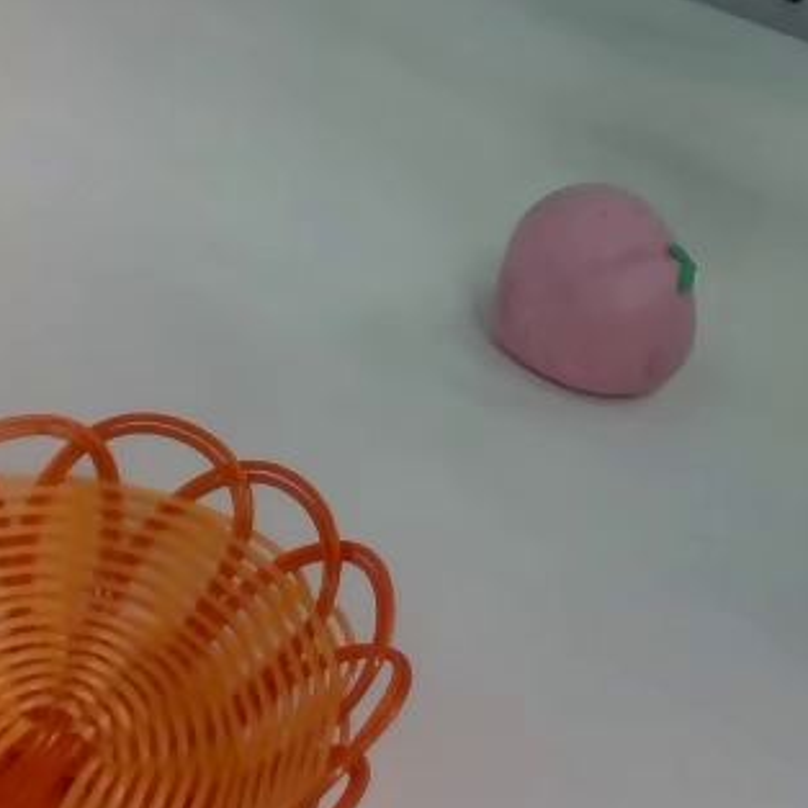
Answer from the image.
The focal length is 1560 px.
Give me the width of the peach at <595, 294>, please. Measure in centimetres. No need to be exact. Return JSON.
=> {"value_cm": 6}
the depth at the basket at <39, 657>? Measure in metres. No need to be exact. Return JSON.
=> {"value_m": 0.30}
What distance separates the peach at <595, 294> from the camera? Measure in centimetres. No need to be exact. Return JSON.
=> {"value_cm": 43}
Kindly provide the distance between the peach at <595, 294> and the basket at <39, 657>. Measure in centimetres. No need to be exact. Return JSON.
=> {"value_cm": 19}
